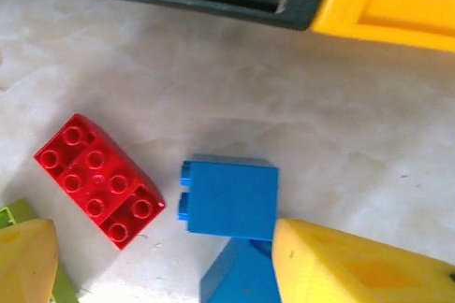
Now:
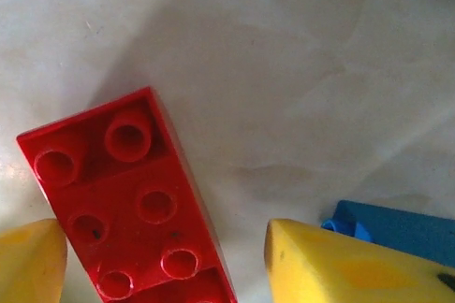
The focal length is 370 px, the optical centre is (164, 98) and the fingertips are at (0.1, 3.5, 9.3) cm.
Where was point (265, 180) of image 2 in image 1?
[152, 148]
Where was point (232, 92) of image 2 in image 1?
[123, 104]
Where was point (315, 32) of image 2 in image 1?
[154, 68]
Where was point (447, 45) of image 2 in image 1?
[222, 62]
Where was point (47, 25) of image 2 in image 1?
[35, 90]
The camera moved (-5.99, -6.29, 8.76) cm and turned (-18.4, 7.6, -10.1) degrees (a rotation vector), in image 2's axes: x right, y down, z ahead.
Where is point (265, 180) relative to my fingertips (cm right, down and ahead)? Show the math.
Match in image 1: (152, 148)
Lens distortion: small
Corrected for the turn = (152, 148) rotated by (18.4, -7.6, 10.1) degrees = (104, 21)
Shift in x = 104 - 265 = -161 px
Pixels from centre = 104 - 164 = -60 px
Depth = (focal length · move right - pixels from centre · move ahead) / shift = (370 · (-5.99) - (-60) · 8.76) / (-161) = (-2216.3 - (-525.6)) / (-161) = -1690.7 / (-161) = 10.5 cm
Right of the camera = (x - centre x) · depth / focal length = (265 - 164) · 10.5 / 370 = 2.9 cm
Down from the camera = (y - centre y) · depth / focal length = (180 - 98) · 10.5 / 370 = 2.3 cm
From the fingertips = (right, down, depth) - fingertips = (2.9, 2.3, 10.5) - (0.1, 3.5, 9.3) = (2.8, -1.2, 1.2) cm
Would closing now pinch that exact spot? no
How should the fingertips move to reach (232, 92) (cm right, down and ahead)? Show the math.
Match in image 1: (123, 104)
Lens distortion: small
Corrected for the turn = (123, 104) rotated by (18.4, -7.6, 10.1) degrees = (79, -32)
Shift in x = 79 - 232 = -153 px
Pixels from centre = 79 - 164 = -85 px
Depth = (focal length · move right - pixels from centre · move ahead) / shift = (370 · (-5.99) - (-85) · 8.76) / (-153) = (-2216.3 - (-744.6)) / (-153) = -1471.7 / (-153) = 9.6 cm
Right of the camera = (x - centre x) · depth / focal length = (232 - 164) · 9.6 / 370 = 1.8 cm
Down from the camera = (y - centre y) · depth / focal length = (92 - 98) · 9.6 / 370 = -0.2 cm
From the fingertips = (right, down, depth) - fingertips = (1.8, -0.2, 9.6) - (0.1, 3.5, 9.3) = (1.7, -3.7, 0.3) cm
Would closing now pinch that exact spot? no
